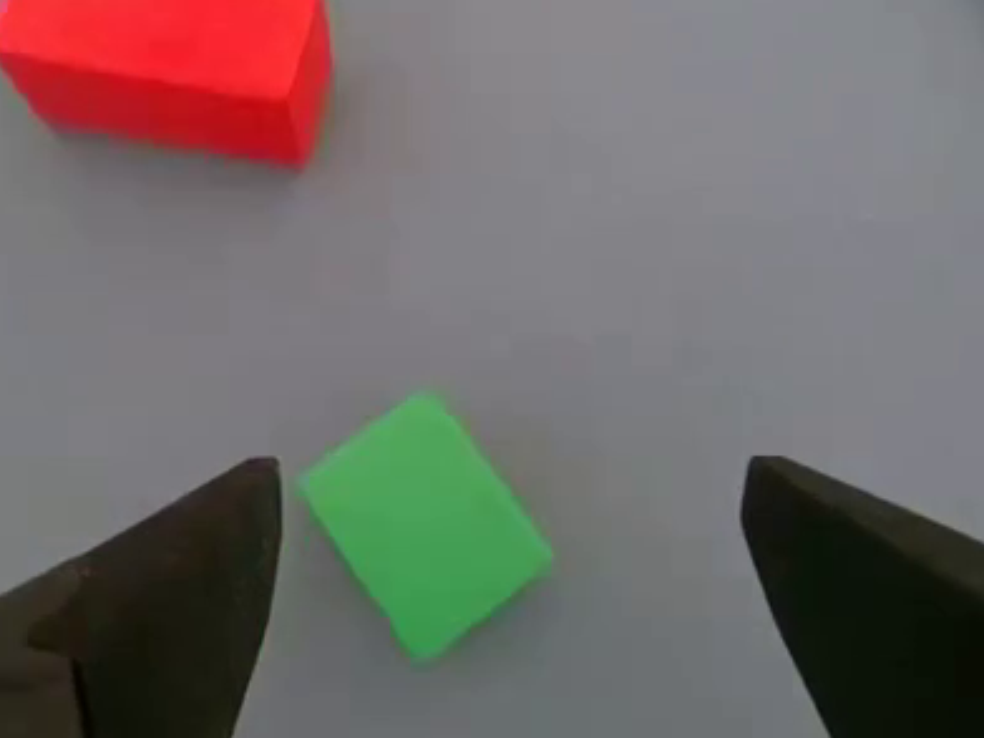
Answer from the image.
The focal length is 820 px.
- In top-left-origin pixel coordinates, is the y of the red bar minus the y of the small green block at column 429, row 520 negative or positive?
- negative
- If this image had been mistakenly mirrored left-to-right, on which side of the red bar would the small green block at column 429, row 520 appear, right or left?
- left
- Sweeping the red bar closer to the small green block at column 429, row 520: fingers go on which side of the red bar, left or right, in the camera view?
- left
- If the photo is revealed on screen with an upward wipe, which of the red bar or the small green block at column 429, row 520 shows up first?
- the small green block
